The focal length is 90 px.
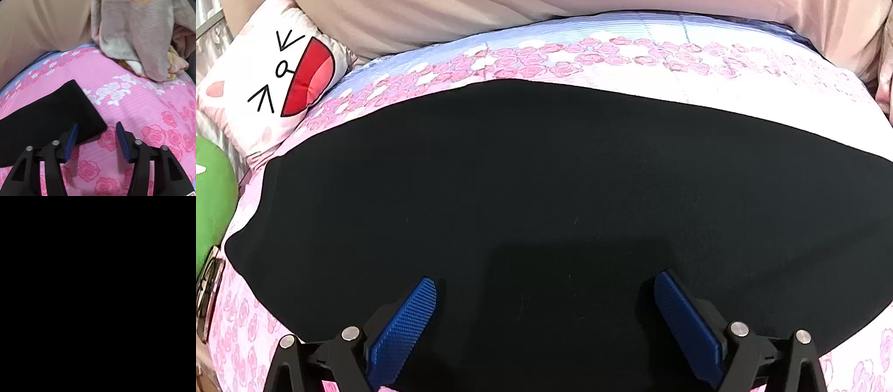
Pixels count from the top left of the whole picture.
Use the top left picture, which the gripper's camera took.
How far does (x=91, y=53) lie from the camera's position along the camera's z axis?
330 millimetres

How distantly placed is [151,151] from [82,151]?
9.2 cm

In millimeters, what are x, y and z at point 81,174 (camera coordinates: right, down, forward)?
(-22, 101, 92)

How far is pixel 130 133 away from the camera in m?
0.092

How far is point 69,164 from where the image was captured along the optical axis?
0.103m

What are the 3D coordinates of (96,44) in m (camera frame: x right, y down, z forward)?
(-0.005, -0.252, 0.388)

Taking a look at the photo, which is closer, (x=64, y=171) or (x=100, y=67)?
(x=64, y=171)

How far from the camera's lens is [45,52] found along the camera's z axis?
0.391 m

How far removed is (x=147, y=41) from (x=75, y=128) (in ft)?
0.859

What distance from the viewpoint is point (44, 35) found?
29.1 centimetres

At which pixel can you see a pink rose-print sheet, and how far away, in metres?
(149, 113), 0.135 metres

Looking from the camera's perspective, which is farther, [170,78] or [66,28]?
[66,28]

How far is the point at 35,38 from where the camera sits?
0.284 metres

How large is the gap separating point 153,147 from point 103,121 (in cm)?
8.3

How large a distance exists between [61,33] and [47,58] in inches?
6.04

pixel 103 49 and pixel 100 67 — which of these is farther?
pixel 103 49

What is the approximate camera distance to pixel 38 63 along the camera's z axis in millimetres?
386

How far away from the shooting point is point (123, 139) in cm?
8.4
